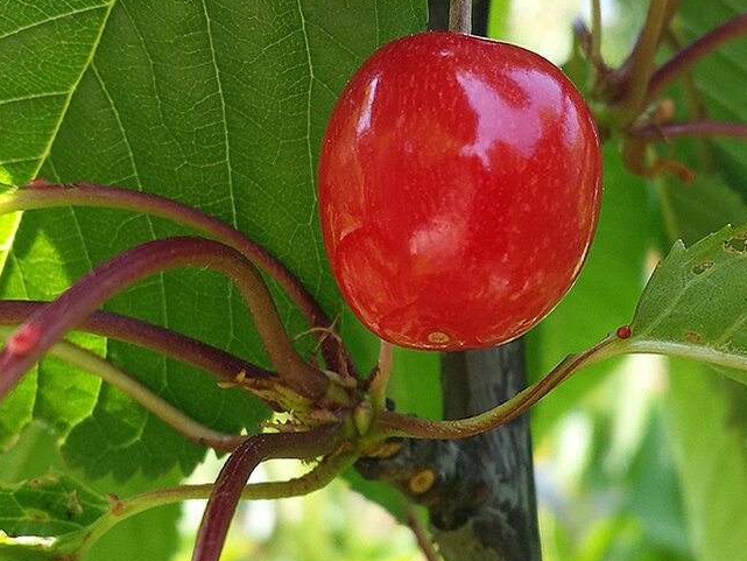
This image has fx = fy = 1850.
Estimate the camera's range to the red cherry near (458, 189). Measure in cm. Approx. 12.9 centimetres
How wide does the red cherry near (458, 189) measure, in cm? Approx. 2.2 centimetres
